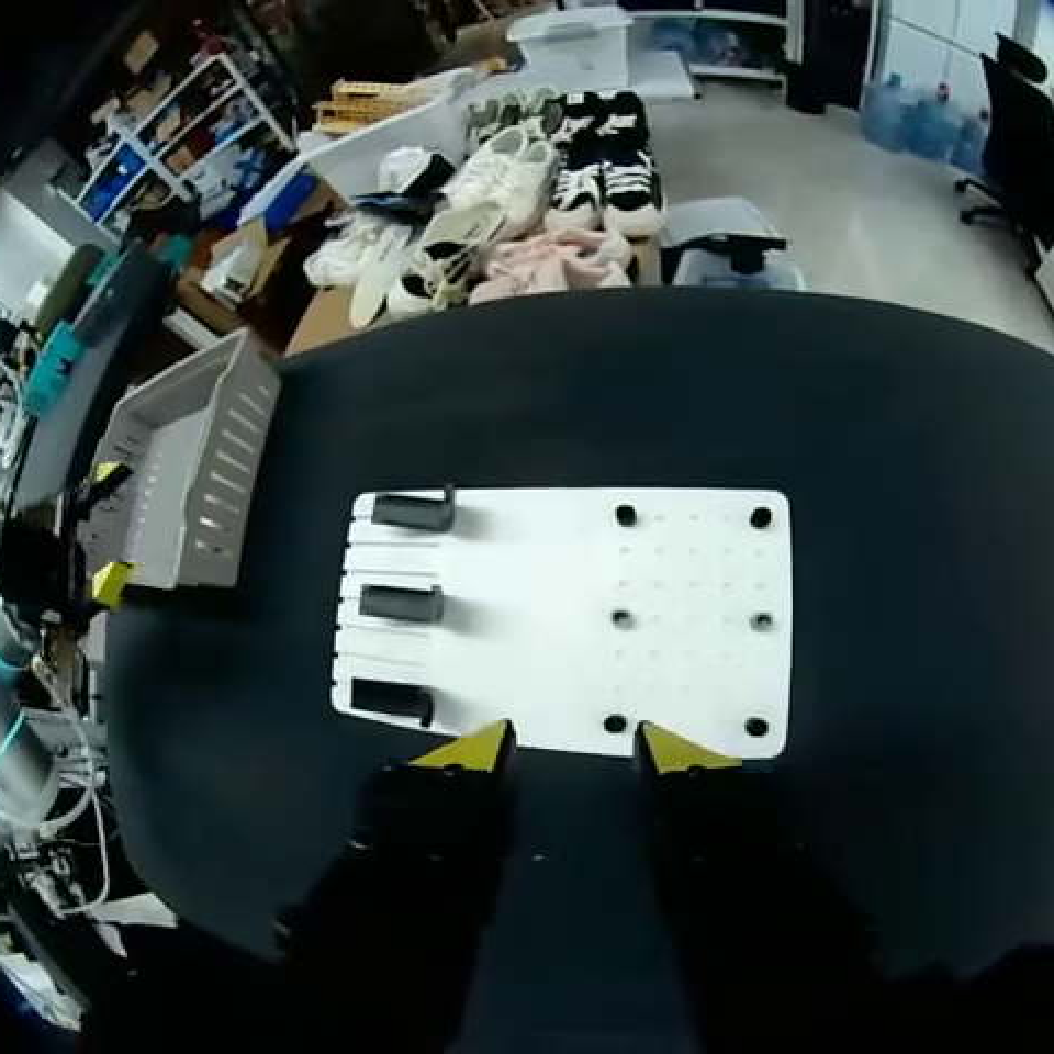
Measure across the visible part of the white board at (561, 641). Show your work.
Actual size: about 15.8 cm
Opposite edges: (560, 749), (564, 490)
Size in pixels = sqrt((564 - 560)^2 + (749 - 490)^2) = 259 px
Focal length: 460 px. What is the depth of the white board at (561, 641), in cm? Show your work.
Distance from the camera = focal length * actual size / size in pixels = 460 * 15.8 / 259 = 28.1 cm
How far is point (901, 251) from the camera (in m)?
1.127
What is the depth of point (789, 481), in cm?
27.0
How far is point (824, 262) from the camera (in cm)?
116.3
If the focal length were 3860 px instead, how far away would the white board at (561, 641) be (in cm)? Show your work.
Distance from the camera = focal length * actual size / size in pixels = 3860 * 15.8 / 259 = 235.5 cm
